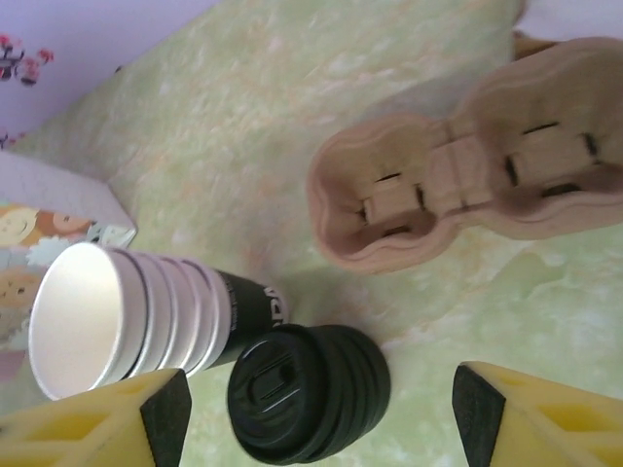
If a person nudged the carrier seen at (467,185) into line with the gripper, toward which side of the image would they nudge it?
left
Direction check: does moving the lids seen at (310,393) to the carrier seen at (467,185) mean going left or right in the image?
right
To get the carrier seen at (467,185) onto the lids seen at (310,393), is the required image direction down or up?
down
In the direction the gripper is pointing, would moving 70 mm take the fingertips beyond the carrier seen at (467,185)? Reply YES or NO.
NO
